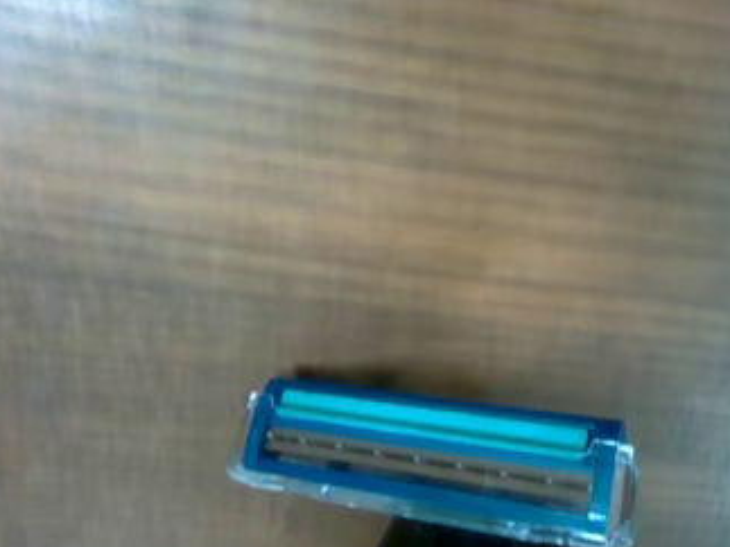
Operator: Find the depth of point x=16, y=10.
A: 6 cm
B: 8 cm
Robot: B: 8 cm
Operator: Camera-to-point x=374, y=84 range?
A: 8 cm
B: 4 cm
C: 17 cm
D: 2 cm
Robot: A: 8 cm
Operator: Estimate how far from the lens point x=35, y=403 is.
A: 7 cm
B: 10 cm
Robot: B: 10 cm
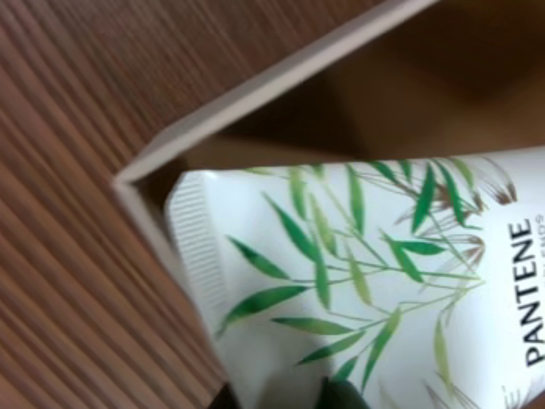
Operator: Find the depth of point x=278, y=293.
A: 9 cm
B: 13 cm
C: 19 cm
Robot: A: 9 cm
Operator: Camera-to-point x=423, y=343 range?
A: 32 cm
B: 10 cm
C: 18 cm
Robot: B: 10 cm
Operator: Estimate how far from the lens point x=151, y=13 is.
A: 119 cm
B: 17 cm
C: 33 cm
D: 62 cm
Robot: B: 17 cm
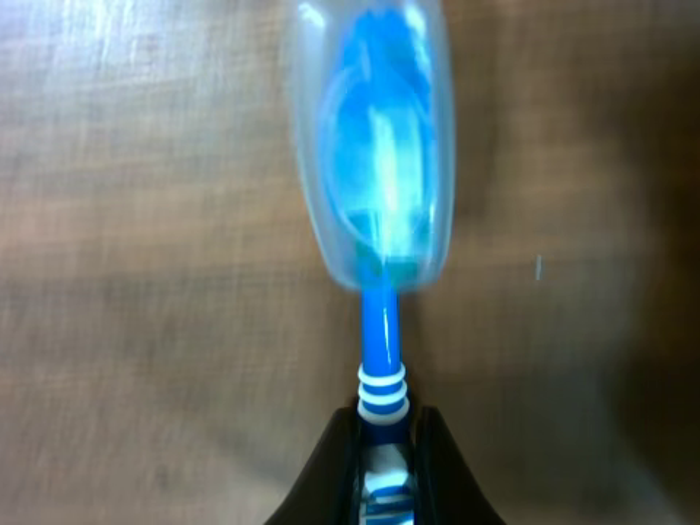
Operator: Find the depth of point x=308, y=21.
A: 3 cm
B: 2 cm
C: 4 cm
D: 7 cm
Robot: D: 7 cm
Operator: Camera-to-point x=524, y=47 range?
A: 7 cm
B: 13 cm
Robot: A: 7 cm
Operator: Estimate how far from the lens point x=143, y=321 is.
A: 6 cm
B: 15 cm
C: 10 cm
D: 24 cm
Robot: C: 10 cm
